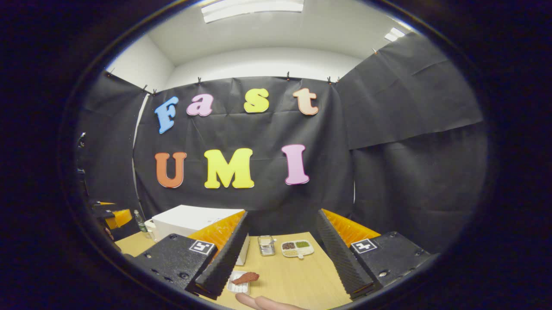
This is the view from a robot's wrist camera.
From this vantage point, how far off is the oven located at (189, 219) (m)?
Depth: 0.489 m.
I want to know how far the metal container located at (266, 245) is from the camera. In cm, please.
Estimated at 60.3 cm.
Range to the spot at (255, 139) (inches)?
About 39.0 in.
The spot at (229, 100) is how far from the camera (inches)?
Around 39.2 in.
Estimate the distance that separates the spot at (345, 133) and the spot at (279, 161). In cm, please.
Roughly 59.8 cm in a straight line.
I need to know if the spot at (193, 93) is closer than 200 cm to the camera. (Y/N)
Y
